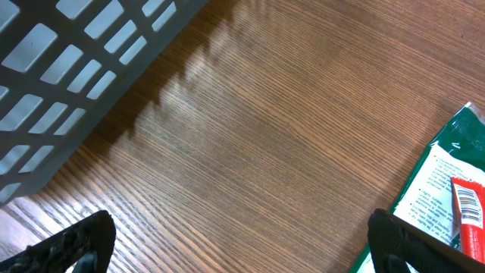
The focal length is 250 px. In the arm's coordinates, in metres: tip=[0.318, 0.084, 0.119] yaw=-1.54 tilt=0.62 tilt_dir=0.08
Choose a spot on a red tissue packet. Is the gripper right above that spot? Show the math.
Red tissue packet: pixel (468, 190)
Going straight down, the gripper lands at: (246, 196)
Error right in the image ≈ 0.181 m
Error up in the image ≈ 0.007 m
Image right, in the arm's axes = (cos(yaw), sin(yaw)) = (cos(-1.54), sin(-1.54)) = (0.031, -1.000)
Image up, in the arm's axes = (-sin(yaw), cos(yaw)) = (1.000, 0.031)
Move = error right × image right + error up × image up = 0.181 × (0.031, -1.000) + 0.007 × (1.000, 0.031) = (0.013, -0.181) m
Goal = tip + move = (0.318, 0.084) + (0.013, -0.181) = (0.331, -0.097) m
Length of the move = √(0.013² + (-0.181)²) = 0.181 m
Lined up (within 0.02 m)? 0.181 ≥ 0.02, so no
